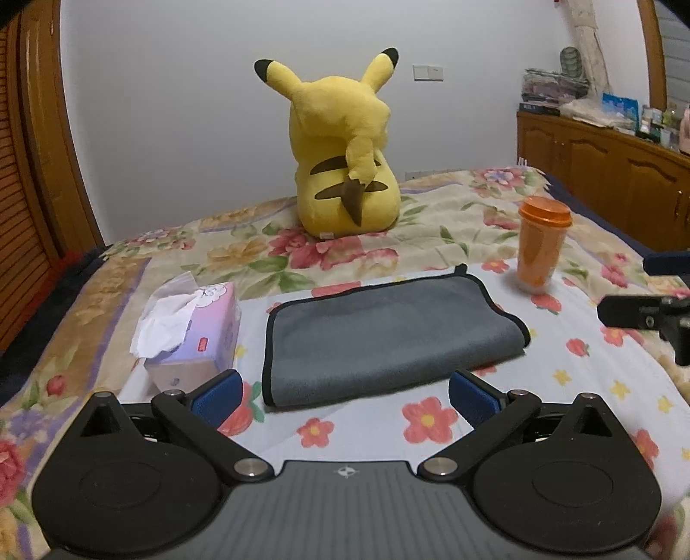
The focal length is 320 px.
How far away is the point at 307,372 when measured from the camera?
12.63 inches

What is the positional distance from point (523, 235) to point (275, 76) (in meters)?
0.646

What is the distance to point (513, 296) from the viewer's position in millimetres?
432

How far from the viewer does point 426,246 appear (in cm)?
61.8

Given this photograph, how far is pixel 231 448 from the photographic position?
0.066 m

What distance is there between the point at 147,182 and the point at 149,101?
0.445 metres

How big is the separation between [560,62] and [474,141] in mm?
942

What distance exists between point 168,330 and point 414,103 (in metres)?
1.648

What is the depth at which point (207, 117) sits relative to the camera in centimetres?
129.2

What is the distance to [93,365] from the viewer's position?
1.253 ft

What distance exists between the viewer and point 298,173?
69.3cm

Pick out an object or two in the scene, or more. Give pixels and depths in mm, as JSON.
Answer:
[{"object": "tissue box", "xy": [193, 327], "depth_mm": 334}, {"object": "orange lidded cup", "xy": [541, 245], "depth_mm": 382}, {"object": "wooden cabinet", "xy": [603, 172], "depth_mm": 1033}, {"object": "yellow plush toy", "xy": [345, 159], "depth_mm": 610}, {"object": "flowered bedspread", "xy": [431, 224], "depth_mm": 694}, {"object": "grey towel", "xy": [387, 336], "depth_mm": 369}]

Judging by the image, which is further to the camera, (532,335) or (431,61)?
(431,61)

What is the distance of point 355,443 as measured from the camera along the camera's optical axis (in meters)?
0.271

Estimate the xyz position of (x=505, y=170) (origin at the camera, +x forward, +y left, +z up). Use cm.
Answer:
(95.1, -54.0, 44.2)

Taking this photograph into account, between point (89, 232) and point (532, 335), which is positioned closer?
point (532, 335)

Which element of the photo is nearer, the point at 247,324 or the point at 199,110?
the point at 247,324

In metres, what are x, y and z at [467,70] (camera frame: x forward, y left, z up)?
(1.354, -0.657, 1.264)
